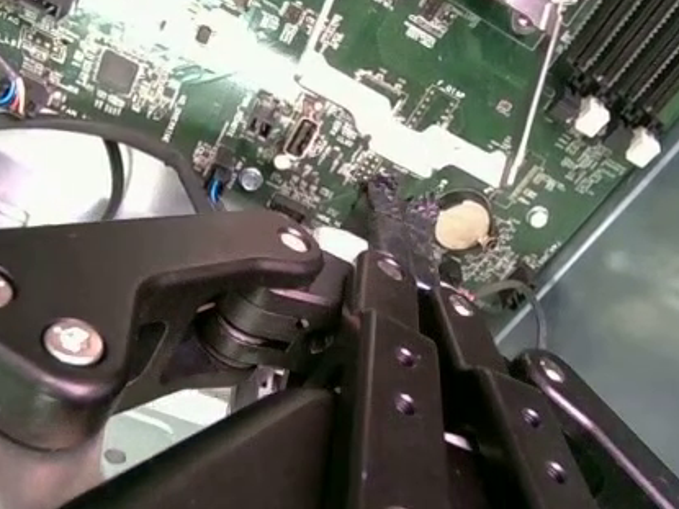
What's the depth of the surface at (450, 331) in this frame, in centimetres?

11.6 centimetres

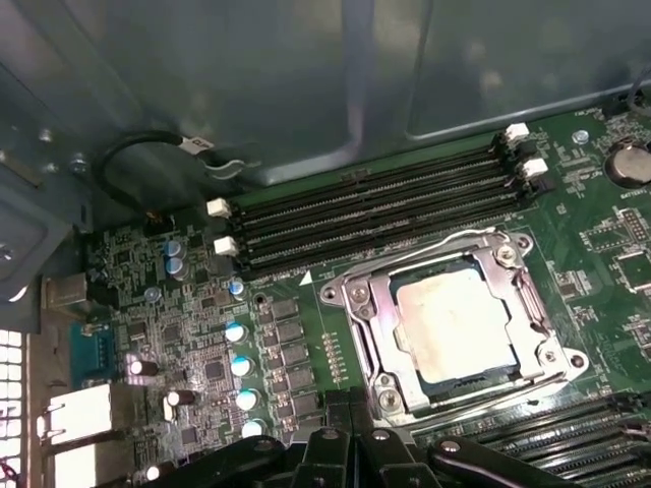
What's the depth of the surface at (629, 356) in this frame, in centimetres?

17.0 centimetres

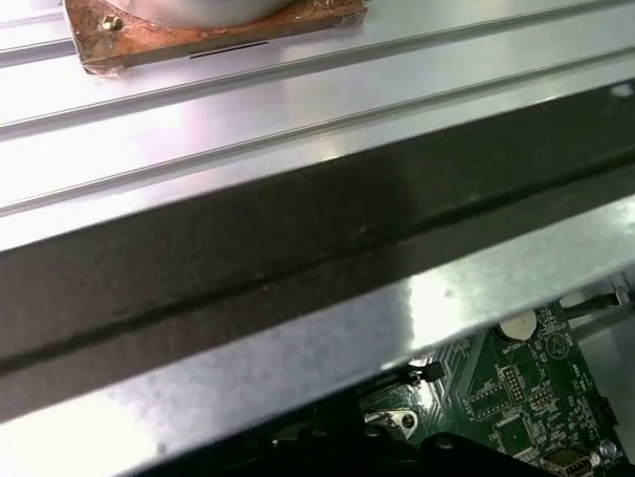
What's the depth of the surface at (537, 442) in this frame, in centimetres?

18.9 centimetres

